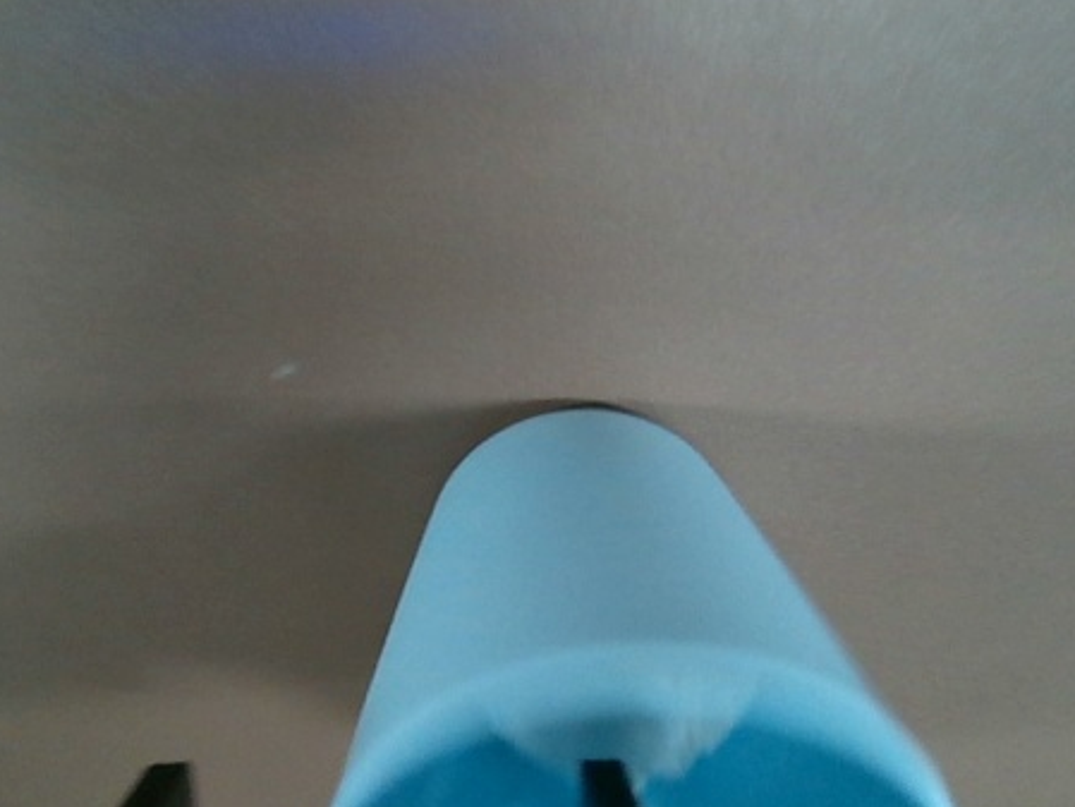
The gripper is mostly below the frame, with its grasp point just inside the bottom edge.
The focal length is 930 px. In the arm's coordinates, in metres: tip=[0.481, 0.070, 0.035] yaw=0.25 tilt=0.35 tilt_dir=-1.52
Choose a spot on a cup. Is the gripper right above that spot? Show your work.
Cup: pixel (599, 597)
Going straight down, the gripper lands at: (409, 651)
Gap right in the image ≈ 0.032 m
Gap up in the image ≈ 0.057 m
Image right, in the arm's axes = (cos(yaw), sin(yaw)) = (cos(0.25), sin(0.25)) = (0.969, 0.247)
Image up, in the arm's axes = (-sin(yaw), cos(yaw)) = (-0.247, 0.969)
Move = gap right · image right + gap up · image up = 0.032 · (0.969, 0.247) + 0.057 · (-0.247, 0.969) = (0.017, 0.063) m
New position = tip + move = (0.481, 0.070) + (0.017, 0.063) = (0.498, 0.133) m
Length of the move = √(0.017² + 0.063²) = 0.065 m
Lined up (within 0.02 m)? 0.065 ≥ 0.02, so no
